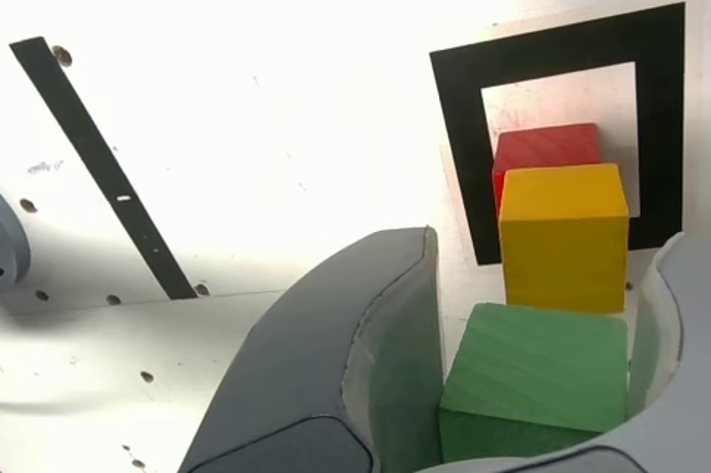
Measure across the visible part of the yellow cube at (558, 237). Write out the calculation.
Physical size: about 3.9 cm
Opposite edges: (501, 237), (626, 237)
Size in pixels = 626 - 501 = 125 px
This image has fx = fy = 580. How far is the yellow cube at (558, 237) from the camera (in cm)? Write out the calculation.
Distance = focal length * physical size / size in pixels = 580 * 3.9 / 125 = 18.1 cm
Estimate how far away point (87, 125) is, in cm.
28.0
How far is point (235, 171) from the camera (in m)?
0.28
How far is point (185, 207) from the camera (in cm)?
30.1
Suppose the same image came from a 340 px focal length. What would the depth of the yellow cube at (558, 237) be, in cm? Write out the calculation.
Distance = focal length * physical size / size in pixels = 340 * 3.9 / 125 = 10.6 cm
